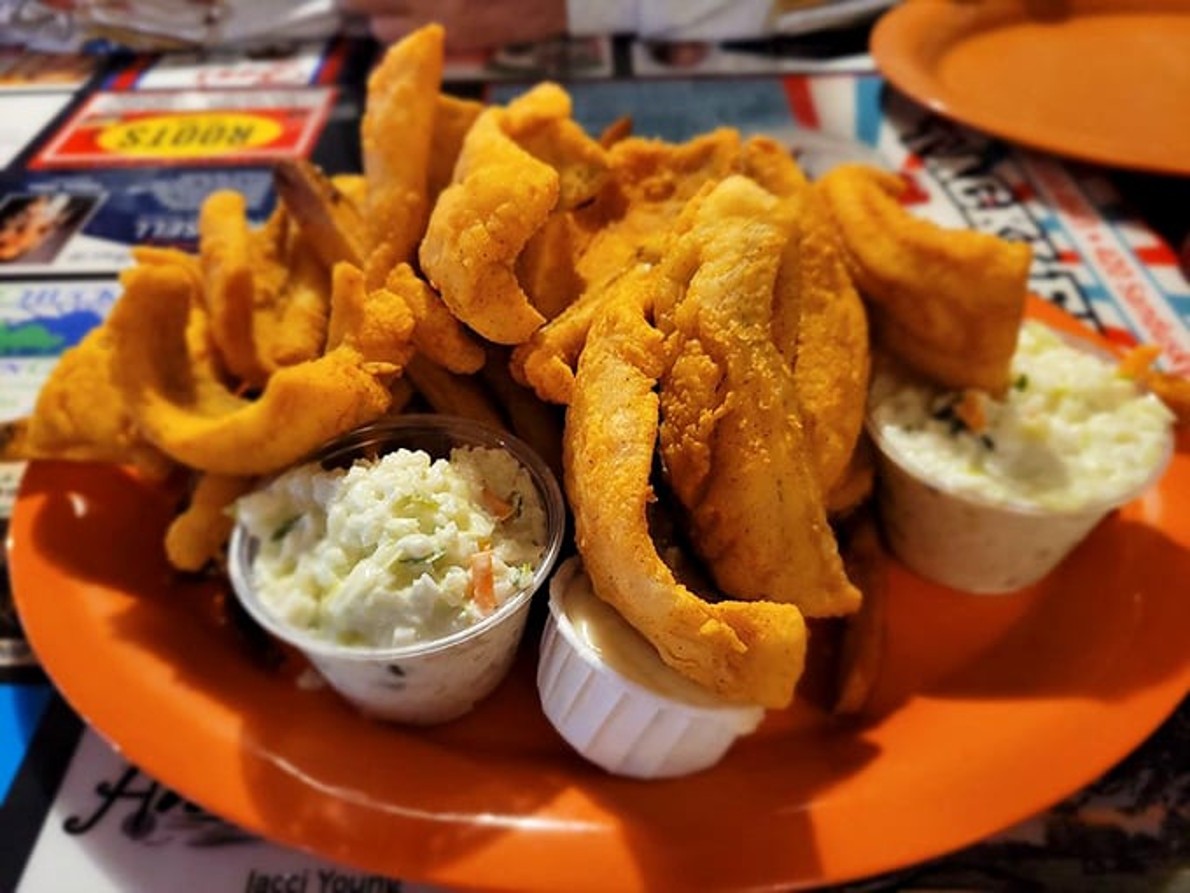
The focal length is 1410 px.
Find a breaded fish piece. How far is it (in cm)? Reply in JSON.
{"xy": [742, 414], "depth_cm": 31.4}
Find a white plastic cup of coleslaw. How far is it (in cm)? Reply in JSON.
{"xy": [406, 573], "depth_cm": 30.9}
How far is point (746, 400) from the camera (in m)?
0.314
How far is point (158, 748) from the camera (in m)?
0.316
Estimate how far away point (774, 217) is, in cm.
32.6
